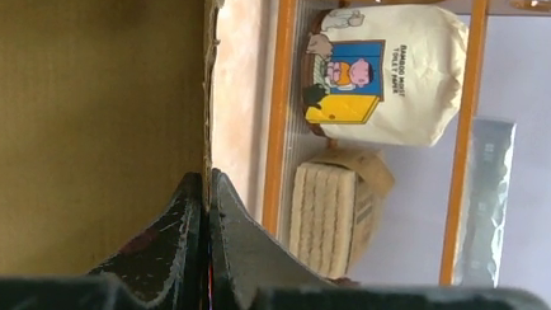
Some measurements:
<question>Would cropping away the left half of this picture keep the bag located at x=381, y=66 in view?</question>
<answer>Yes</answer>
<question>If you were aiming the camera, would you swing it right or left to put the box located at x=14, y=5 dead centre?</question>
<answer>Left</answer>
